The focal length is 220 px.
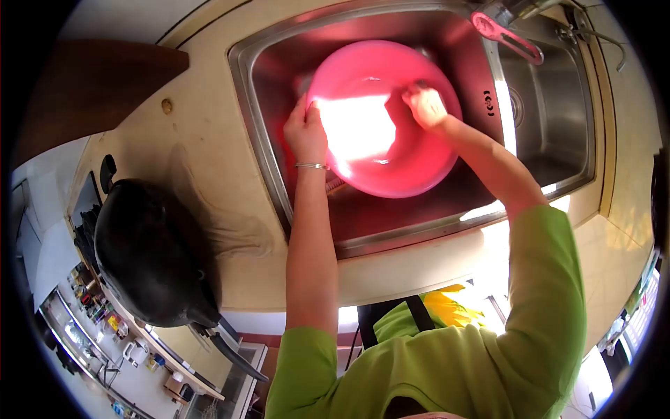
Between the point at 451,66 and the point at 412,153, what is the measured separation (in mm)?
206

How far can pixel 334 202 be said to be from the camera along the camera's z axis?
47.0cm

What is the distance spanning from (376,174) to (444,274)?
0.21 metres

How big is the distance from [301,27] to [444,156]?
1.175 ft

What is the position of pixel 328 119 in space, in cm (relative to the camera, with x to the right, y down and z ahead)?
(-2.4, -16.7, 40.7)

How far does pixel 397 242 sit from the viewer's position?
32.4cm

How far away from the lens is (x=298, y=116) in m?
0.30

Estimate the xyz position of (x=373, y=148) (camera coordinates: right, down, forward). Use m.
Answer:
(0.066, -0.110, 0.427)

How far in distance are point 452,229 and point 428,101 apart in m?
0.23

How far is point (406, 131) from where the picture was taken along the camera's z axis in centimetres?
42.4

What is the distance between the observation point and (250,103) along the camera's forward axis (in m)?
0.27

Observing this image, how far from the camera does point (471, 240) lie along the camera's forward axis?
0.29 meters

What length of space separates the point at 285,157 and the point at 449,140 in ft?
0.92

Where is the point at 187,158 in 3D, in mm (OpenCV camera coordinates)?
(-244, -71, 275)

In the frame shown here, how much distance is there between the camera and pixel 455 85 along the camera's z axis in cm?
33.3

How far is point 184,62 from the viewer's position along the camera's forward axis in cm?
21.2

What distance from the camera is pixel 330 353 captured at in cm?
21.9
